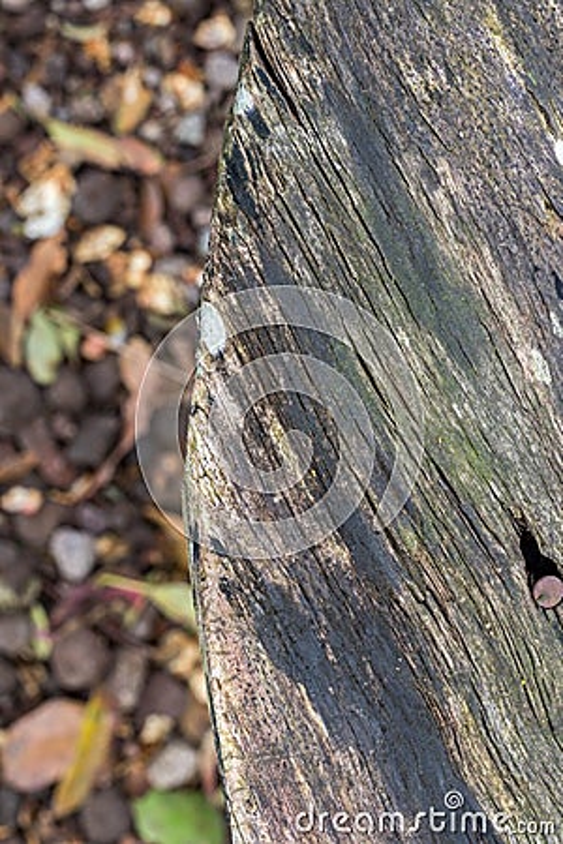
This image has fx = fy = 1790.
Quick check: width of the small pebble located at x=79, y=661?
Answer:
About 21 mm, judging by the image.
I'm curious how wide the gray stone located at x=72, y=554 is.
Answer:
The gray stone located at x=72, y=554: about 14 mm.
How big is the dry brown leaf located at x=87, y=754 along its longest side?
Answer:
I'd guess 43 mm.
